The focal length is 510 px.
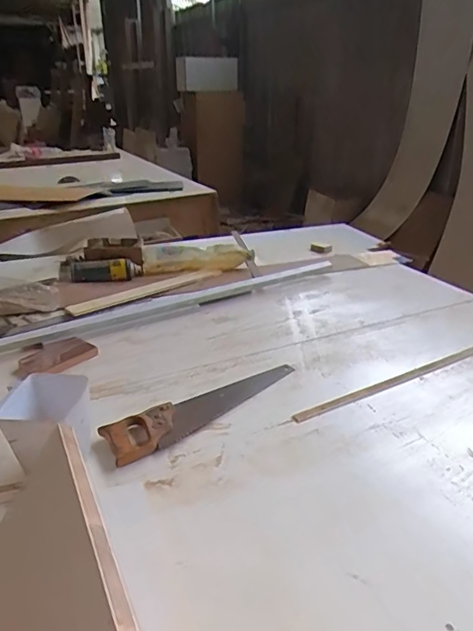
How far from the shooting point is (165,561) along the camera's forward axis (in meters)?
0.614

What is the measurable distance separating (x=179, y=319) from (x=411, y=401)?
0.582 m

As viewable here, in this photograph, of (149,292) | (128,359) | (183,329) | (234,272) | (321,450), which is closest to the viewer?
(321,450)

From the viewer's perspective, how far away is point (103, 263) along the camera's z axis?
1398mm

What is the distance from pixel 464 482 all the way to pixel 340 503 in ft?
0.615

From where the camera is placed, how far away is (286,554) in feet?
2.032

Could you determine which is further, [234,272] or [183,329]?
[234,272]

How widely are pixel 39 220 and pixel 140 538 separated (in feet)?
6.282

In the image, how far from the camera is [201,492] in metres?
0.718

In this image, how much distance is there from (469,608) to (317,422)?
361mm

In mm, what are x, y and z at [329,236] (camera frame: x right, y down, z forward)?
(431, -366, 2355)

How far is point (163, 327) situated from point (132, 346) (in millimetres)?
112

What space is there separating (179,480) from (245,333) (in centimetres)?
46.4

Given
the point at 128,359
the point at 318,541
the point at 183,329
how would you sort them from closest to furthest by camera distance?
the point at 318,541, the point at 128,359, the point at 183,329

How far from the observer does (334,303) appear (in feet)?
4.260

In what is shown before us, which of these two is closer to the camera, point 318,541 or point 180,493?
point 318,541

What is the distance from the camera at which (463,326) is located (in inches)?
45.96

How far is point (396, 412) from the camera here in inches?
34.41

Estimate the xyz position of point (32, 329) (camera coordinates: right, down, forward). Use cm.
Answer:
(-45.9, 3.2, 113.8)

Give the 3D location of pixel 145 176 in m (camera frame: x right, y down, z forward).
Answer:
(-0.503, -0.767, 2.806)

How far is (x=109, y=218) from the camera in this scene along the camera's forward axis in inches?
82.52

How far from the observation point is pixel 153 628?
53.9 centimetres
